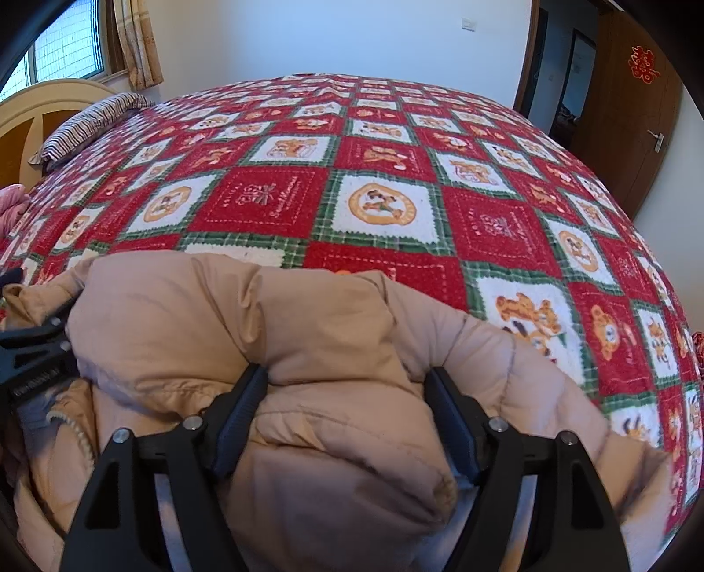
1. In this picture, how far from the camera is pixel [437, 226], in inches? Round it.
7 inches.
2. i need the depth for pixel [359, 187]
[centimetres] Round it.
20 centimetres.
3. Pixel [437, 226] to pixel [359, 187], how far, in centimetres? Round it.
7 centimetres.
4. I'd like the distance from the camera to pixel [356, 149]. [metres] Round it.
0.25 metres.
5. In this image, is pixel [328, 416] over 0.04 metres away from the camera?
Yes.
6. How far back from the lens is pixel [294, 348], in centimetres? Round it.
10 centimetres.
